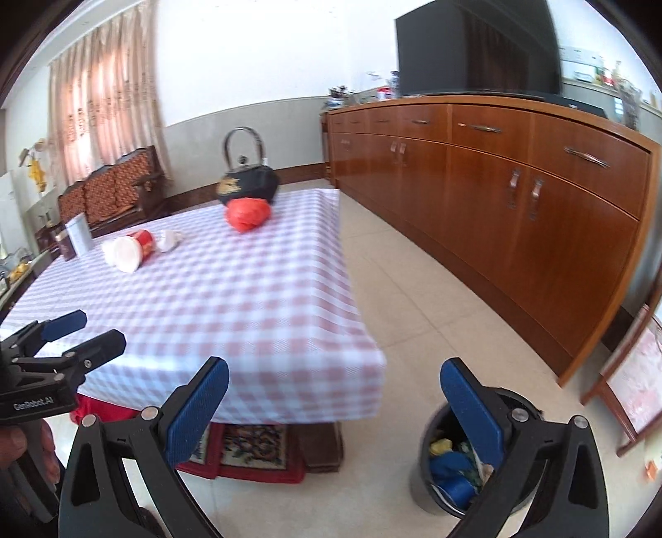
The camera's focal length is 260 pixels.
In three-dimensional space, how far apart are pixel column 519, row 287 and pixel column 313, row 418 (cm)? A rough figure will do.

78 cm.

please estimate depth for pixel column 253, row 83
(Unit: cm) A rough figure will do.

188 cm.

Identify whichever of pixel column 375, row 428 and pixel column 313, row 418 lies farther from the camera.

Pixel column 375, row 428.

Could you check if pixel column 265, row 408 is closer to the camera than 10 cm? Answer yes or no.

No.

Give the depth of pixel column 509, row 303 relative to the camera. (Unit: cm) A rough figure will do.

74 cm.

